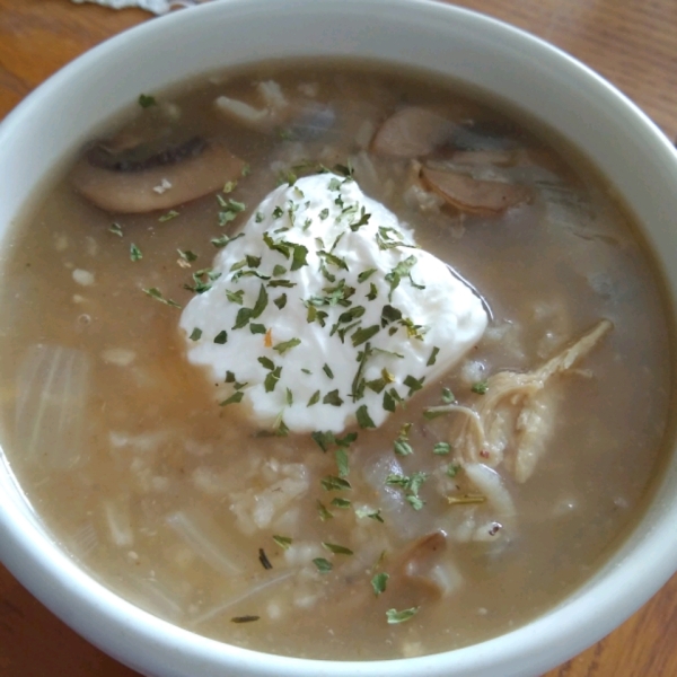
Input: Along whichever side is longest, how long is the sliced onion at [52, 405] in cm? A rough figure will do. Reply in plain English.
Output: I'd put the sliced onion at [52, 405] at 2 centimeters.
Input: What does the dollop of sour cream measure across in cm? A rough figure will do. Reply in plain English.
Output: Something like 6 centimeters.
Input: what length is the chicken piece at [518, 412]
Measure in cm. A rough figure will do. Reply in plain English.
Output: Somewhere around 4 centimeters.
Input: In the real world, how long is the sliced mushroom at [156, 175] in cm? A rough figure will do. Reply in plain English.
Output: Around 4 centimeters long.
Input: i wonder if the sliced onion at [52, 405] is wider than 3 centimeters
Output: No.
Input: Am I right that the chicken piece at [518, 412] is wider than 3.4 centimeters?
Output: No.
